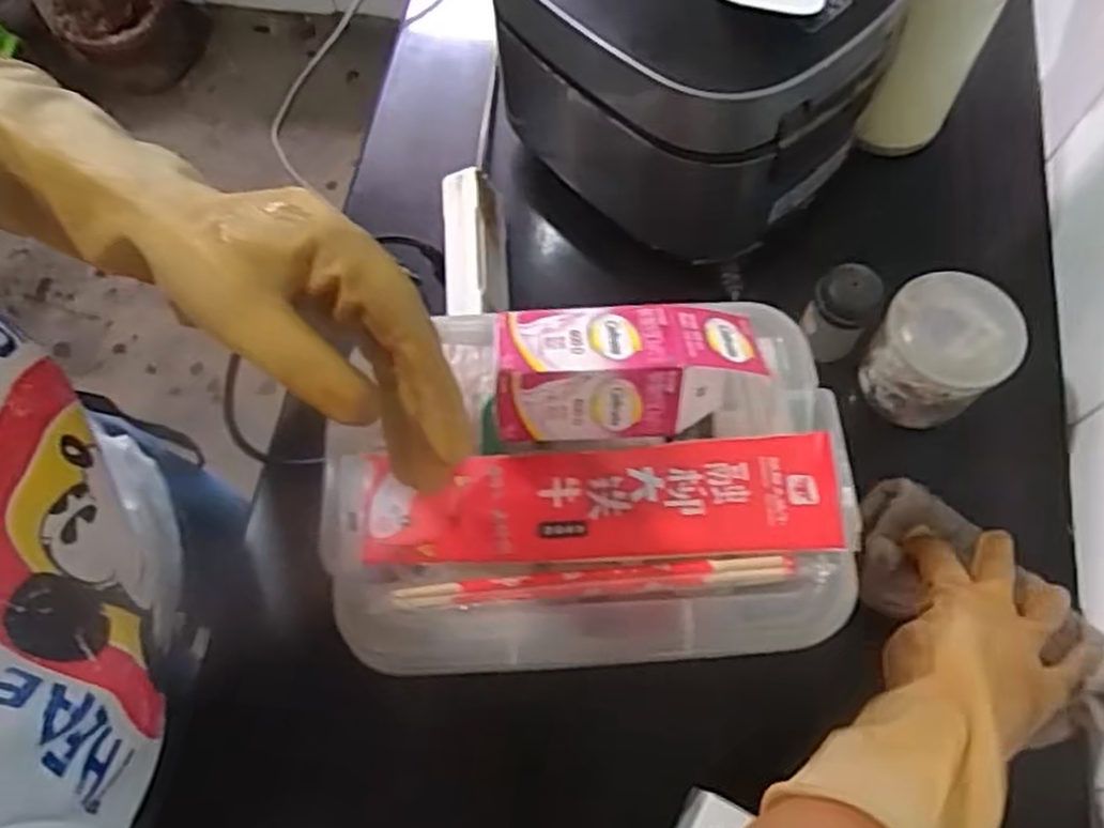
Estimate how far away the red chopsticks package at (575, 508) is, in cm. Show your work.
Edges: (364, 511), (842, 493)
True size ≈ 24.1 cm
Size in the image = √((842 − 364)² + (511 − 493)²) = 478 px
Focal length ≈ 830 px
Depth = focal length × true size / size in the image = 830 × 24.1 / 478 = 41.8 cm
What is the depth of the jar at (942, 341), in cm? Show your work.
Edges: (864, 398), (1007, 294)
True size ≈ 13.0 cm
Size in the image = √((1007 − 864)² + (398 − 294)²) = 177 px
Depth = focal length × true size / size in the image = 830 × 13.0 / 177 = 61.0 cm
